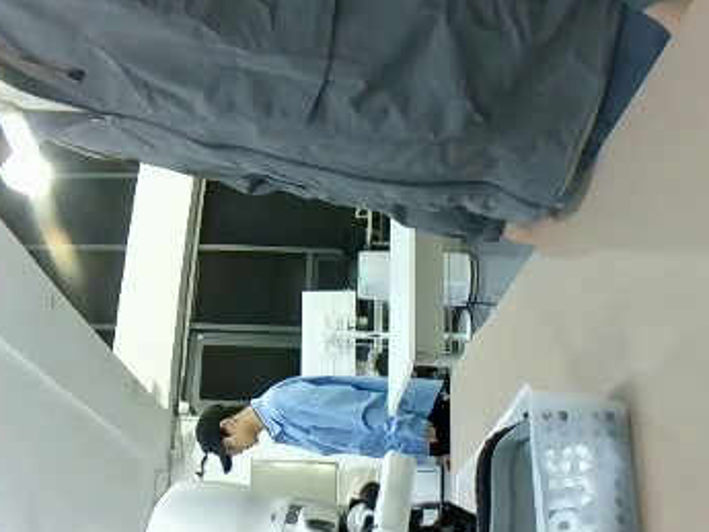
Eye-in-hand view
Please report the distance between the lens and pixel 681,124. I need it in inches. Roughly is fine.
~17in

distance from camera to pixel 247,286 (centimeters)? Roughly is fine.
~590cm

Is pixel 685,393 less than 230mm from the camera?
No

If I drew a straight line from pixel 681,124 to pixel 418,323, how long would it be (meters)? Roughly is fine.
~1.50m

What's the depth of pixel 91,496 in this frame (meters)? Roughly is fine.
~4.13m

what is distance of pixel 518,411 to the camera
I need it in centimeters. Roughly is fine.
~51cm

